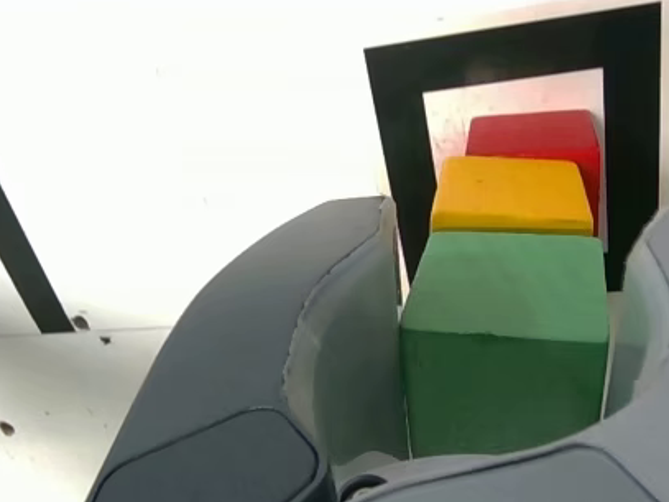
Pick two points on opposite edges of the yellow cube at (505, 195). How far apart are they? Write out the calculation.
Actual size ≈ 3.8 cm
Opposite edges: (437, 193), (588, 198)
Apparent size = √((588 − 437)² + (198 − 193)²) = 151 px
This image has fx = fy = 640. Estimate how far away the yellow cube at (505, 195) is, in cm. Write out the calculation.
Depth = focal length × actual size ÷ apparent size = 640 × 3.8 ÷ 151 = 16.1 cm
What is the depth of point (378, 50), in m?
0.222
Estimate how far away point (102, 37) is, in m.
0.237
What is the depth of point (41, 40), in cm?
24.1
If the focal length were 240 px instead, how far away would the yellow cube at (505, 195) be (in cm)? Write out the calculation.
Depth = focal length × actual size ÷ apparent size = 240 × 3.8 ÷ 151 = 6.0 cm
